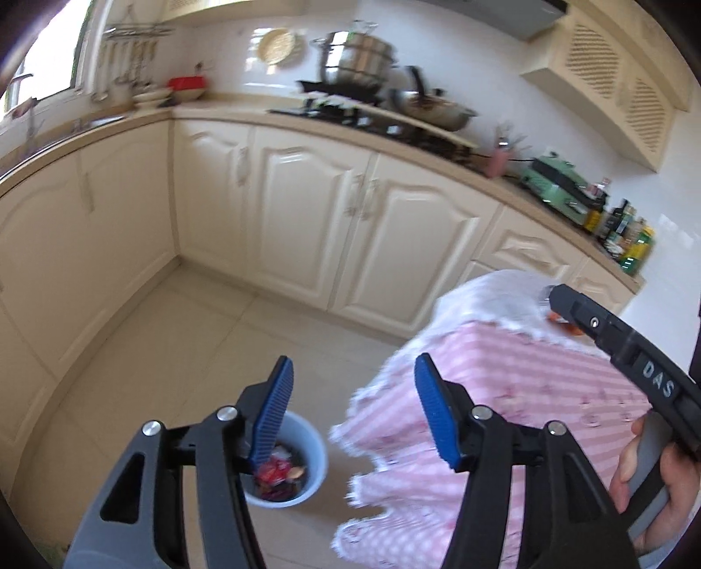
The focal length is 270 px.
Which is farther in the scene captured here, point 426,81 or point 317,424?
point 426,81

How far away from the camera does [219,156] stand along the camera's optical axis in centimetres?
78.8

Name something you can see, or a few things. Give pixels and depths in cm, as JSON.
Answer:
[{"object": "table", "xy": [548, 394], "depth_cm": 23.3}, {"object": "kitchen floor", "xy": [184, 333], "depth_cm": 93.3}, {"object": "pale blue trash bin", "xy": [318, 455], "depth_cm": 55.1}]

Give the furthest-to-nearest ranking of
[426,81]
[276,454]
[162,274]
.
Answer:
[162,274] → [426,81] → [276,454]

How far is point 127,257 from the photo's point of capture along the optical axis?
787 millimetres

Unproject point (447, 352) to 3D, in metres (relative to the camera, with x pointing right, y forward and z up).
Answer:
(0.107, 0.289, -0.069)

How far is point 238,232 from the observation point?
97.6cm

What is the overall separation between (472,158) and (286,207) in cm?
85.8

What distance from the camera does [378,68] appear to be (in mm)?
738

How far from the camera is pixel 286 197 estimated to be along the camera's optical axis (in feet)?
2.77

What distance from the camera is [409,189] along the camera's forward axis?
74.0 cm

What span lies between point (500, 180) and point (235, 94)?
1.41 m

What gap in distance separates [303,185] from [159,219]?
68.3 centimetres

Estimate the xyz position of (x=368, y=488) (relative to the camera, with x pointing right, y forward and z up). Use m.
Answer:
(0.024, 0.334, -0.300)

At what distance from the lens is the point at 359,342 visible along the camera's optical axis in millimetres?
1147

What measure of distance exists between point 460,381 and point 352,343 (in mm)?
904

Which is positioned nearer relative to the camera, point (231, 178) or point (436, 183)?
point (436, 183)

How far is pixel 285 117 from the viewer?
66.9 cm
